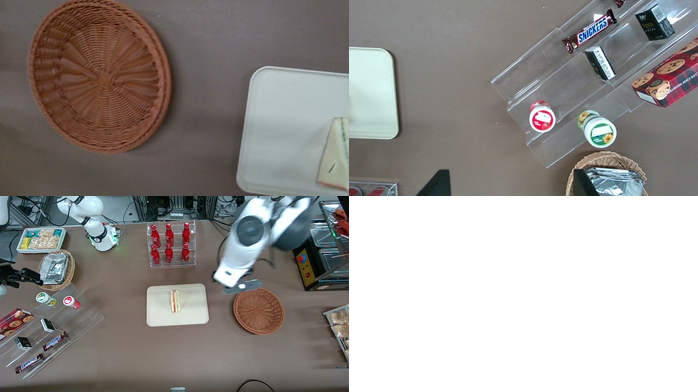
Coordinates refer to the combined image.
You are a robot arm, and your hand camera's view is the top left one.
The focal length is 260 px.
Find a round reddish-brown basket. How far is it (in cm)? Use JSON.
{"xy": [99, 75], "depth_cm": 53.2}
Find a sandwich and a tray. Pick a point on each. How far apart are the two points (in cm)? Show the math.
Sandwich: at (346, 155), depth: about 50.9 cm
Tray: at (285, 132), depth: about 52.2 cm
Gap in the image plane: about 12.4 cm
Depth gap = 52.2 - 50.9 = 1.3 cm
Distance = sqrt(gap in the image plane^2 + depth gap^2) = sqrt(12.4^2 + 1.3^2) = 12.5 cm
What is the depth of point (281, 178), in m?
0.549
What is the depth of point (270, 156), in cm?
54.0
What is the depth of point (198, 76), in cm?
51.8
